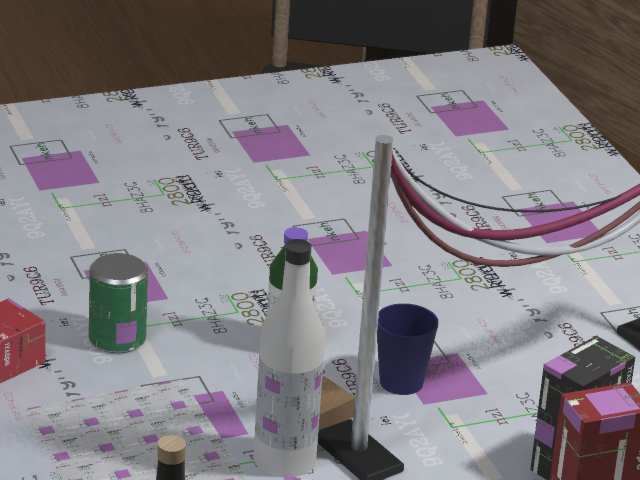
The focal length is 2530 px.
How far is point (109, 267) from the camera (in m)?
3.20
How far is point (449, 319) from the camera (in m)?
3.35
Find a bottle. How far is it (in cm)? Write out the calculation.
Pixel: (290, 373)
Edge pixels: (259, 355), (323, 360)
Size in pixels = sqrt((323 - 259)^2 + (360 - 355)^2) = 64 px
Actual size ≈ 7.6 cm
Depth = focal length * actual size / size in pixels = 2530 * 7.6 / 64 = 300.4 cm
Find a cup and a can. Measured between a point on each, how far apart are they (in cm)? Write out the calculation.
Cup: pixel (405, 346), depth ≈ 314.2 cm
Can: pixel (118, 302), depth ≈ 319.0 cm
Difference across the image ≈ 36.5 cm
Depth difference = 319.0 - 314.2 = 4.8 cm
Distance = sqrt(difference across the image^2 + depth difference^2) = sqrt(36.5^2 + 4.8^2) = 36.8 cm
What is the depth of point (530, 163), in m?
3.73
